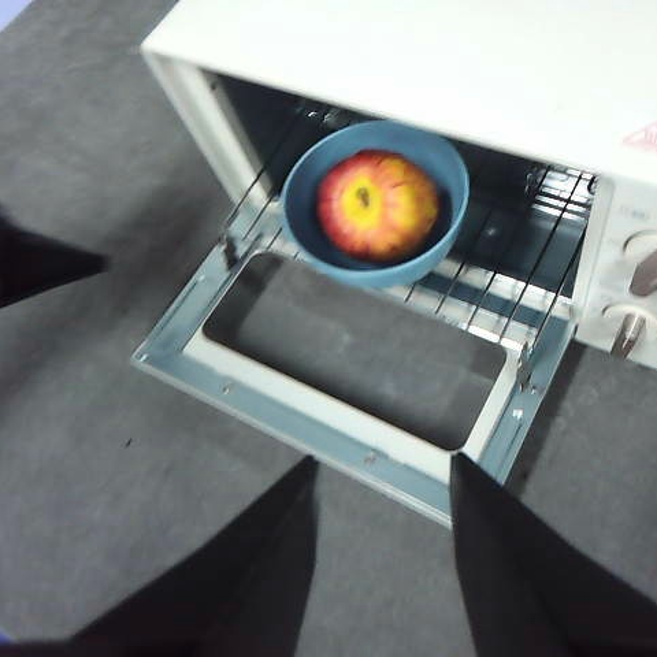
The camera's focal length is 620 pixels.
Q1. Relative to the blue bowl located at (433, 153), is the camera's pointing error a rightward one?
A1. no

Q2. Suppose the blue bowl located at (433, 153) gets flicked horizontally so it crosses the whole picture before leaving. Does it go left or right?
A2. left

